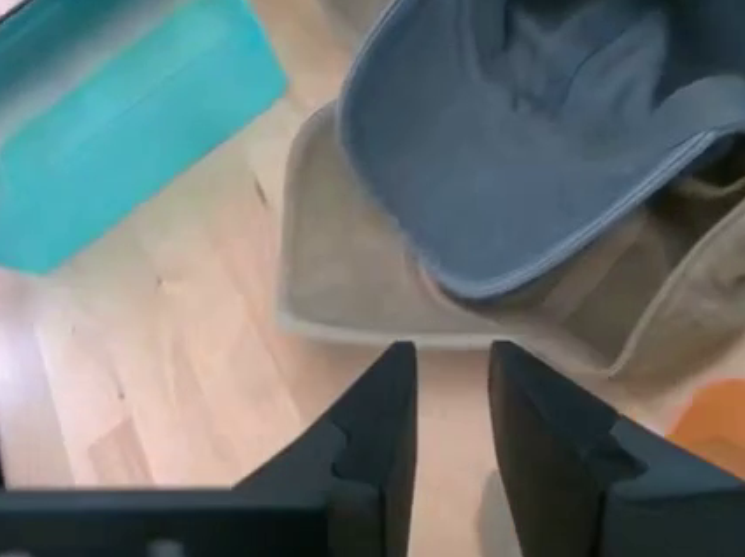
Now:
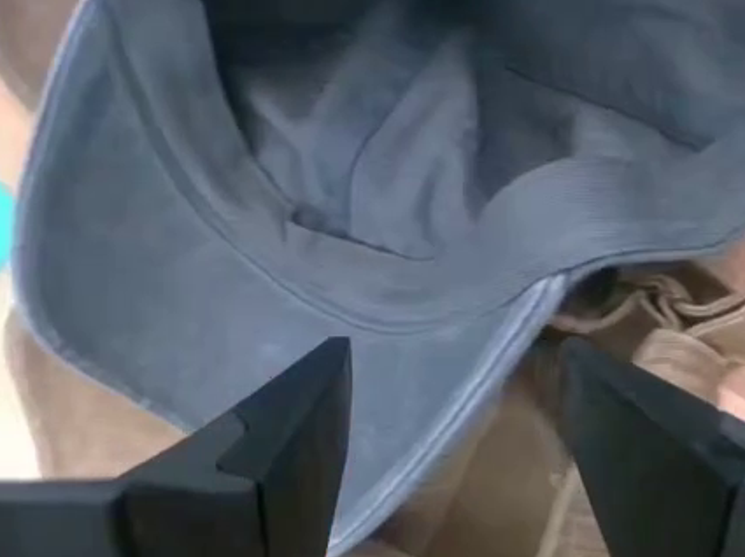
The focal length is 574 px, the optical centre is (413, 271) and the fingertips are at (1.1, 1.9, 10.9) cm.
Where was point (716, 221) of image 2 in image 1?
out of view
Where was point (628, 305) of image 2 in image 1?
[741, 182]
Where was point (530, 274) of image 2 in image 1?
[694, 129]
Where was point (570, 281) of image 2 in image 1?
[718, 135]
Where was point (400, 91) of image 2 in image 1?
[619, 31]
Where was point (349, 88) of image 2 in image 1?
[584, 23]
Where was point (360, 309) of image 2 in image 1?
[561, 155]
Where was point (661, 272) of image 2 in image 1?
out of view
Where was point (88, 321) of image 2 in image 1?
[372, 137]
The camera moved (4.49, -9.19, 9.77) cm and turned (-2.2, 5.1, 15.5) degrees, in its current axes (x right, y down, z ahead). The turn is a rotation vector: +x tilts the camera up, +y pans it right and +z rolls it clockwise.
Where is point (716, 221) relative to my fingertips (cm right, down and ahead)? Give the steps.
Same point in image 1: out of view, so can't triangulate
Depth ≈ 14.2 cm
Right of the camera = (x − centre x) × depth ÷ focal length = (716 − 413) × 14.2 ÷ 574 = 7.5 cm
Down from the camera = (y − centre y) × depth ÷ focal length = (221 − 271) × 14.2 ÷ 574 = -1.2 cm
From the fingertips = (right, down, depth) − fingertips = (7.5, -1.2, 14.2) − (1.1, 1.9, 10.9) = (6.4, -3.1, 3.3) cm
Is that point where the fingertips would close? no
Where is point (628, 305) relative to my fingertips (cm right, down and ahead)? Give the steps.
Same point in image 1: (741, 182)
Lens distortion: small
Without the rotation = (741, 182) rotated by (2.2, -5.1, -15.5) degrees = (643, 89)
Disparity in y = 89 − 305 = -216 px
Pixels from centre = 89 − 271 = -182 px
Depth = (focal length × move down − pixels from centre × move ahead) ÷ disparity = (574 × (-9.19) − (-182) × 9.77) ÷ (-216) = (-5275.06 − (-1778.14)) ÷ (-216) = -3496.92 ÷ (-216) = 16.2 cm
Right of the camera = (x − centre x) × depth ÷ focal length = (628 − 413) × 16.2 ÷ 574 = 6.1 cm
Down from the camera = (y − centre y) × depth ÷ focal length = (305 − 271) × 16.2 ÷ 574 = 1.0 cm
From the fingertips = (right, down, depth) − fingertips = (6.1, 1.0, 16.2) − (1.1, 1.9, 10.9) = (5.0, -0.9, 5.3) cm
Is that point where the fingertips would close? no
